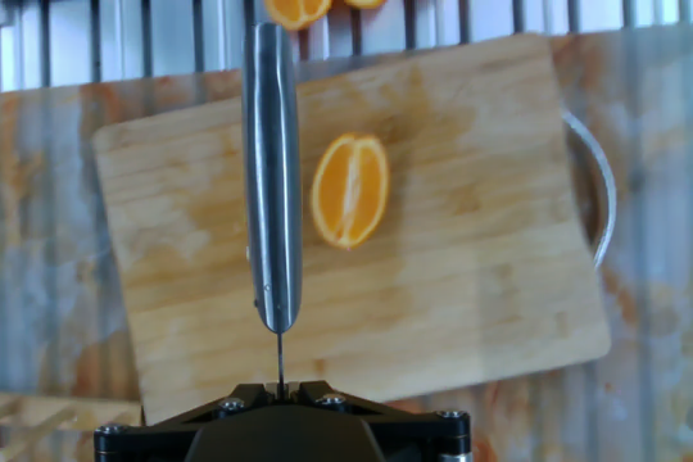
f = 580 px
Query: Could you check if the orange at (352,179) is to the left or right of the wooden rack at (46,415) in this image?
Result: right
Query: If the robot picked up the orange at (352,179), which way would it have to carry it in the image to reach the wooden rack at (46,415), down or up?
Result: down
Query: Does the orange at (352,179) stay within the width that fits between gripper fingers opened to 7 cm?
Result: yes
